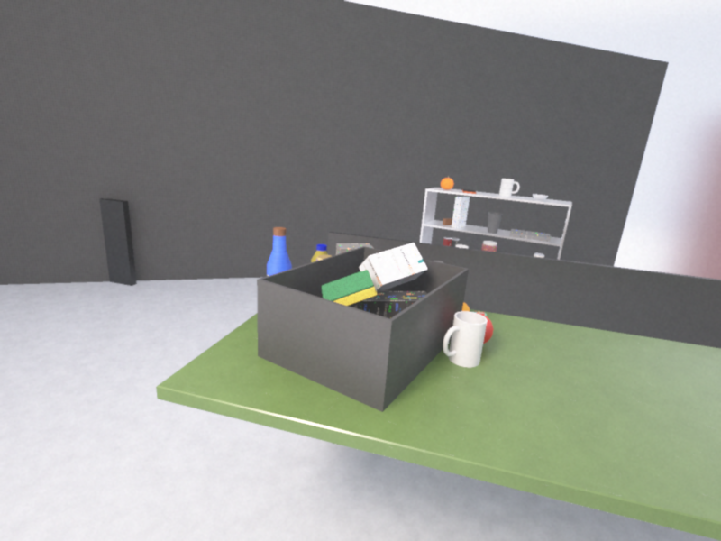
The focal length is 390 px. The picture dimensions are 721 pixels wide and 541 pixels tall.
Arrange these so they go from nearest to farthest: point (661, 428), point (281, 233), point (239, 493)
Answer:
point (661, 428)
point (281, 233)
point (239, 493)

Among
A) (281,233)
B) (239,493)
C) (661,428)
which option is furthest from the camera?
(239,493)

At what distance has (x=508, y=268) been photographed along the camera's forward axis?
1404 millimetres

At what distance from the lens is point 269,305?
767 mm

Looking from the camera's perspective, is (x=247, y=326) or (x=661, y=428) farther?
(x=247, y=326)

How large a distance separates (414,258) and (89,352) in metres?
2.33

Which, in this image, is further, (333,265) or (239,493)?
(239,493)

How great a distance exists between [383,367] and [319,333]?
0.14m

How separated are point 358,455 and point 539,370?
112.0cm

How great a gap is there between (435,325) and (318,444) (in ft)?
3.94

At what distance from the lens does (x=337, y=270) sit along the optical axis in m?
1.00

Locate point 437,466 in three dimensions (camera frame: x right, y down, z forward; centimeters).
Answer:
(11.7, 29.7, 59.2)

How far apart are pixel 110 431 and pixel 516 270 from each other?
185.5 centimetres

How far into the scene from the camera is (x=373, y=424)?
0.64 meters

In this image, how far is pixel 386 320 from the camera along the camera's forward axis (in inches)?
24.66

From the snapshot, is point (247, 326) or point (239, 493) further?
point (239, 493)

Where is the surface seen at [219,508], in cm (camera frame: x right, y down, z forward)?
(-51.0, 86.3, 141.6)

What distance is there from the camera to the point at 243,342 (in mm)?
874

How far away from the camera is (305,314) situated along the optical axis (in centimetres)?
71.8

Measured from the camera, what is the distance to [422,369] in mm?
806

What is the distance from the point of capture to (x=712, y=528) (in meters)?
0.51

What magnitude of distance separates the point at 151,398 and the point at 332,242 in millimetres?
1285

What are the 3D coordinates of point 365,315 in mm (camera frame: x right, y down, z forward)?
(8, 74, 646)
